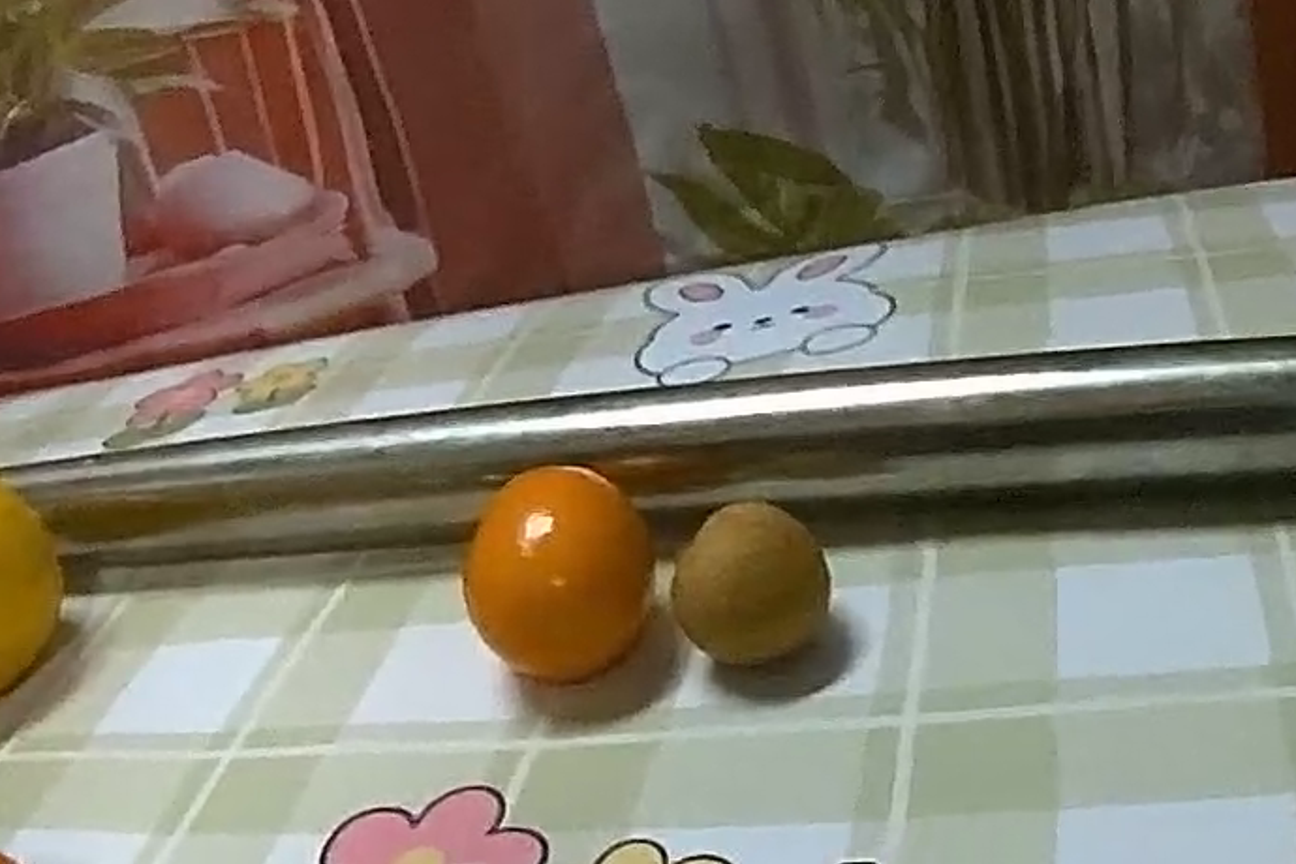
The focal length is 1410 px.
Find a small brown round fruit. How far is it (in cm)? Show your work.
Pixel: (752, 583)
Edges: (704, 653), (801, 523)
Apparent span = sqrt((801 - 704)^2 + (653 - 523)^2) = 162 px
Physical span ≈ 2.7 cm
Distance = focal length * physical span / apparent span = 1410 * 2.7 / 162 = 23.5 cm
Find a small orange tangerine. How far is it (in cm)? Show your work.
Pixel: (564, 549)
Edges: (557, 466), (557, 682)
Apparent span = 682 - 466 = 216 px
Physical span ≈ 3.9 cm
Distance = focal length * physical span / apparent span = 1410 * 3.9 / 216 = 25.5 cm
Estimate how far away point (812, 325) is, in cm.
36.9
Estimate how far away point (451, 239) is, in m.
0.670
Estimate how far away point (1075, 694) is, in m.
0.219
